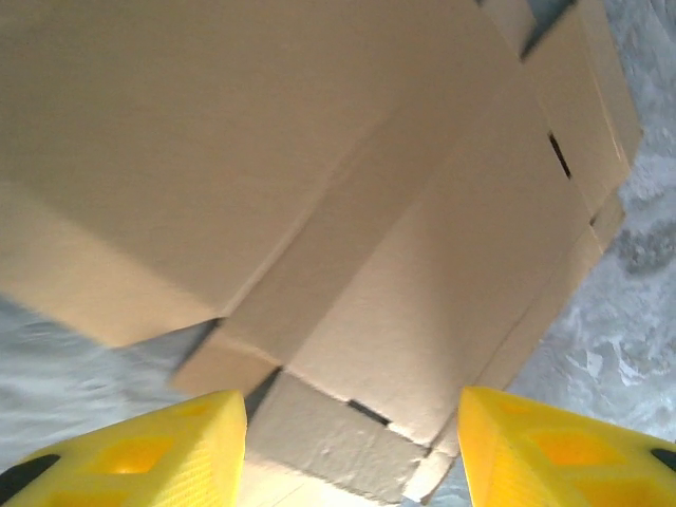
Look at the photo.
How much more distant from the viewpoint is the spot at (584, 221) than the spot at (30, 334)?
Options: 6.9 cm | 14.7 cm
14.7 cm
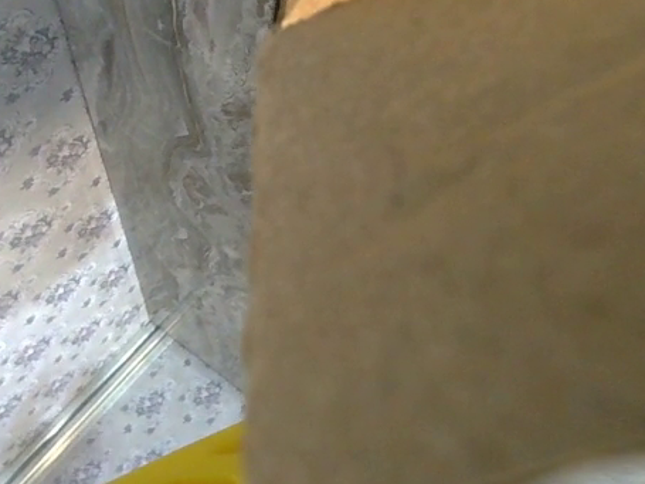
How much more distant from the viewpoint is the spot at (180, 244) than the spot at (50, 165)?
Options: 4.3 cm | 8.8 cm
8.8 cm
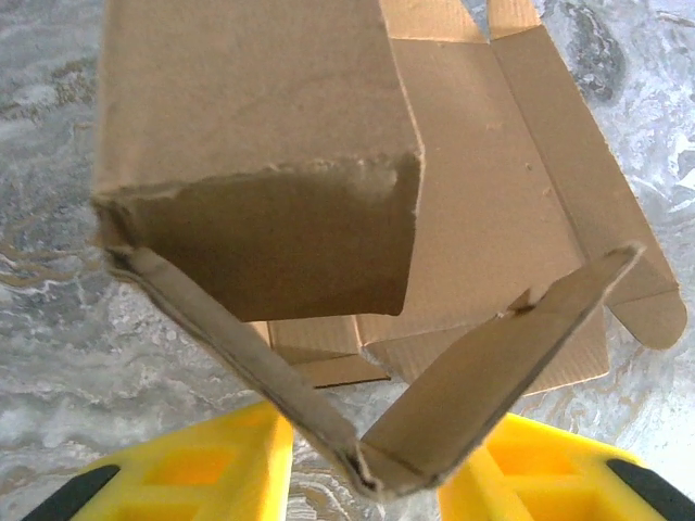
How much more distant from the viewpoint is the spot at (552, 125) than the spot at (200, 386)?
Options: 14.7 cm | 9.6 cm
9.6 cm
